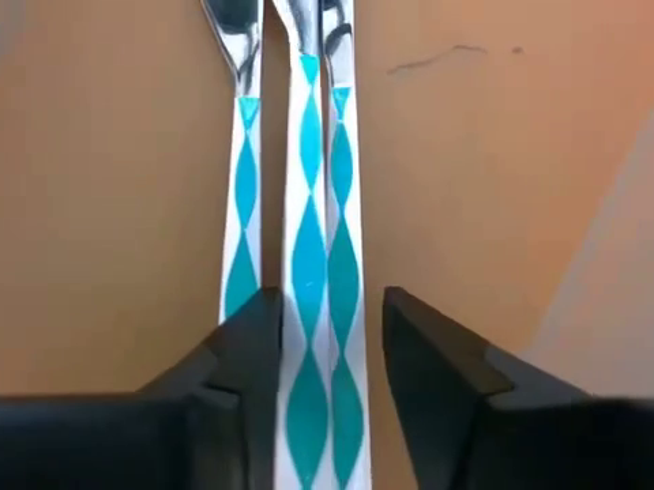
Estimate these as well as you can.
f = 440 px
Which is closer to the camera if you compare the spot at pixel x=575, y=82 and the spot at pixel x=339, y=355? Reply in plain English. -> the spot at pixel x=339, y=355
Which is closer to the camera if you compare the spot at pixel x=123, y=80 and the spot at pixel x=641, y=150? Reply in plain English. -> the spot at pixel x=123, y=80
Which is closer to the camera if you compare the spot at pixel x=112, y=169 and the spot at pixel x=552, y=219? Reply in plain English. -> the spot at pixel x=112, y=169
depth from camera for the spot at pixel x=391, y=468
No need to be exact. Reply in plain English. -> Around 12 centimetres.
